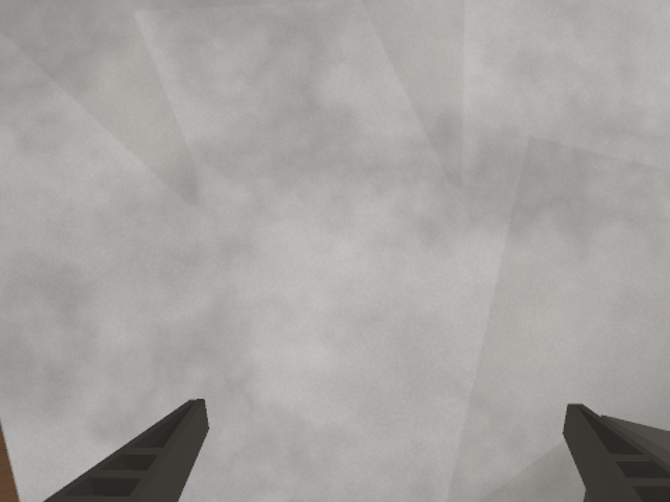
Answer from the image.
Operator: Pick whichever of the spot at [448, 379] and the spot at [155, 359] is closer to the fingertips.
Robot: the spot at [448, 379]
